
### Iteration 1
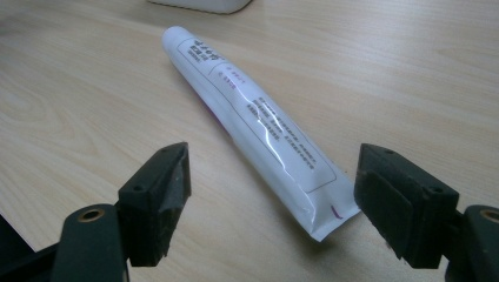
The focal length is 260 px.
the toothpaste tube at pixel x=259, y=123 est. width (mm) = 31

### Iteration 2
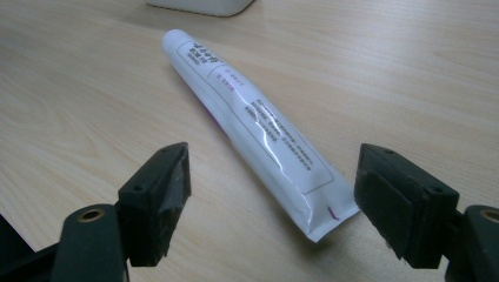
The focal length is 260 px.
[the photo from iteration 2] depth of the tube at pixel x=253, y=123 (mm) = 139
